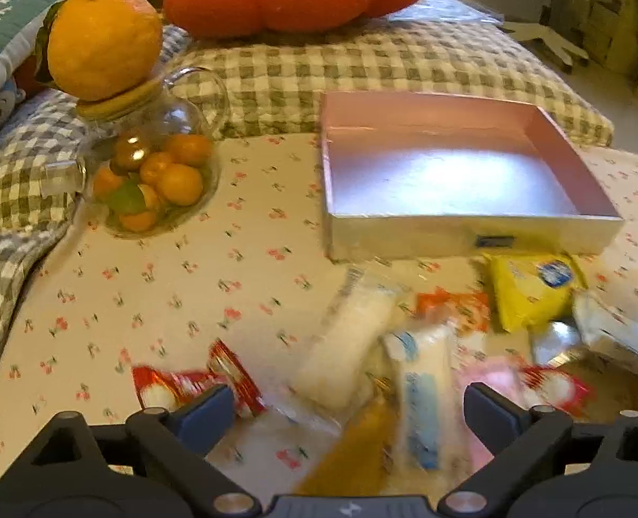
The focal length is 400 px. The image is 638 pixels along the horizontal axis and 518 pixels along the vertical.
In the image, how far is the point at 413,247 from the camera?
28.5 centimetres

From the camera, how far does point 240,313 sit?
10.82 inches

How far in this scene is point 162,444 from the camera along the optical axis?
76mm

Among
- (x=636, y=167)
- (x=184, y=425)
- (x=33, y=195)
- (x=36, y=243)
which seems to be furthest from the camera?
(x=636, y=167)

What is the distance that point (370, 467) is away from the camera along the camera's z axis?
0.607 feet

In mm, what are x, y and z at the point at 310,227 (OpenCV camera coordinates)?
(-7, -26, 326)

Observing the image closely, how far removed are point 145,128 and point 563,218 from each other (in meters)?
0.346

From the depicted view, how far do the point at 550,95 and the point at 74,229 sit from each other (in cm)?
56.1

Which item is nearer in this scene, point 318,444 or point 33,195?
point 318,444

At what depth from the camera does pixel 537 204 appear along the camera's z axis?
0.334 m

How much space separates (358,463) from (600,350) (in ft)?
0.539

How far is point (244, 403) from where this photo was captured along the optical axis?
0.219m

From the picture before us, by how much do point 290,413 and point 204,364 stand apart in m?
0.068

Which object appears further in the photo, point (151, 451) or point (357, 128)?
point (357, 128)

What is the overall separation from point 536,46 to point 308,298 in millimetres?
2086

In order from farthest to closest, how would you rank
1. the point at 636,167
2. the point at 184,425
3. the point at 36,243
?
1. the point at 636,167
2. the point at 36,243
3. the point at 184,425

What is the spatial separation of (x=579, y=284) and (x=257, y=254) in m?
0.254

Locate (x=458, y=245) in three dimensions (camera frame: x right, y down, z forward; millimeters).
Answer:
(104, -11, 283)

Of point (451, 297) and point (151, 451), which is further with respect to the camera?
point (451, 297)

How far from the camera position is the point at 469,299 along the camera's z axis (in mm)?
258

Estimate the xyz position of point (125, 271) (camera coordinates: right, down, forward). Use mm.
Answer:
(-166, 8, 308)

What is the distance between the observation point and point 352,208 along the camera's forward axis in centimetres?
33.4

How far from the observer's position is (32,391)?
0.743 feet
